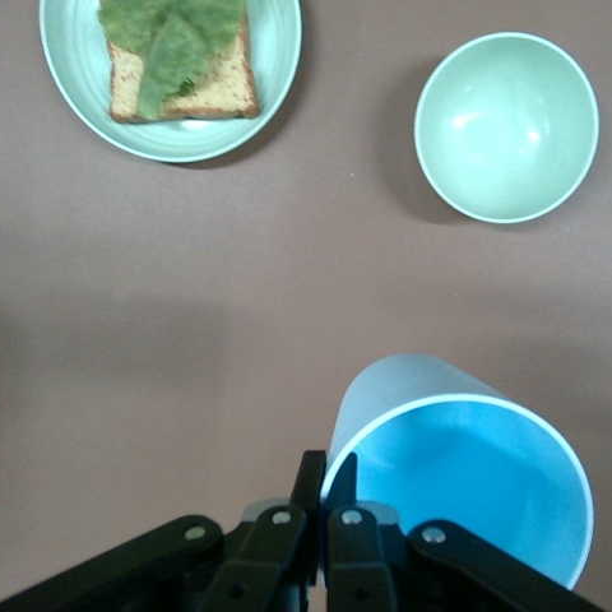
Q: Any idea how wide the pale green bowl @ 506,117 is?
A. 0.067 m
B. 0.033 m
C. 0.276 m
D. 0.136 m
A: D.
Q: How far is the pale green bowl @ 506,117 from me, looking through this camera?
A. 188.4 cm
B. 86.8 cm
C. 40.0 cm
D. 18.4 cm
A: C.
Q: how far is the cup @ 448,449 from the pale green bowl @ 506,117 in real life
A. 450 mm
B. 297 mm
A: B.
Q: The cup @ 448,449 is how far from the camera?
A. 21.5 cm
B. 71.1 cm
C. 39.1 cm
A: A.
